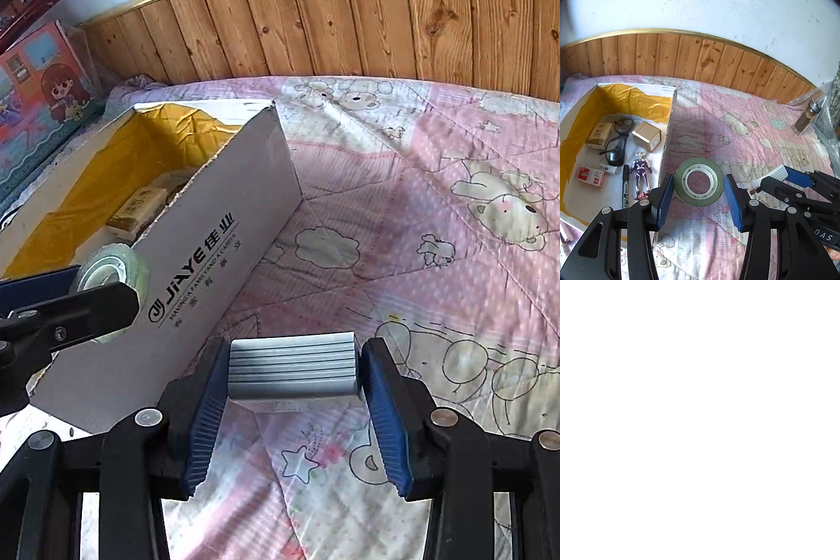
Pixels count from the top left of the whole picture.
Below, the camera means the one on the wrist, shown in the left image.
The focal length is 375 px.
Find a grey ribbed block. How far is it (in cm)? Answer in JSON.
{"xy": [294, 364], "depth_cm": 11.5}
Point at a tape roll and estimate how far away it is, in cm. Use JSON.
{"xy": [111, 271], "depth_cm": 16.0}
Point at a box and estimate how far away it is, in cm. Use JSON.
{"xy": [229, 202], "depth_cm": 28.9}
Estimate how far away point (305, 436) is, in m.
0.24
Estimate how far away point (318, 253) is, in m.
0.34
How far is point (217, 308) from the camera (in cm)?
31.1
